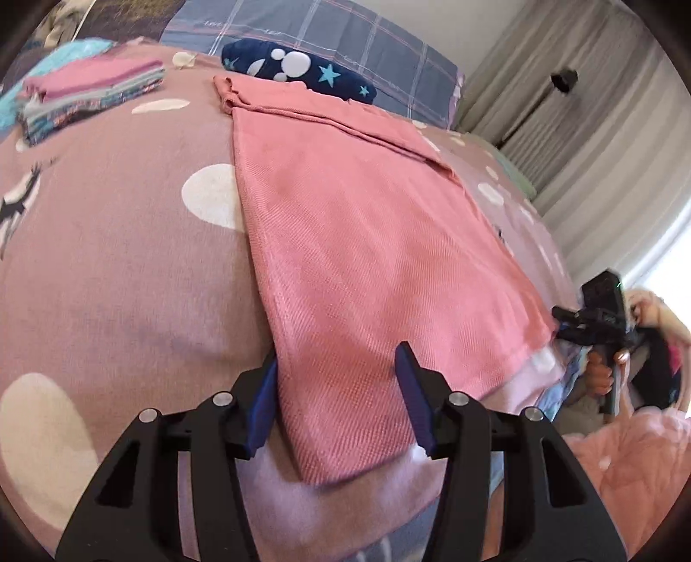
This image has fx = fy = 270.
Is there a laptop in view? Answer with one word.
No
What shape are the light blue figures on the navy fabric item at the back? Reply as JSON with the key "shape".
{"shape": "star"}
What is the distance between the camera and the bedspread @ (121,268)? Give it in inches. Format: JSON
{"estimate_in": 3.5}
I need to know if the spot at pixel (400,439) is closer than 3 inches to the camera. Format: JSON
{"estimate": false}
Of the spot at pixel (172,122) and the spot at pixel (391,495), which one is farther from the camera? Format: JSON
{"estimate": "spot at pixel (172,122)"}
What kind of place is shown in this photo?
It is a bedroom, with a bed covered in a patterned sheet.
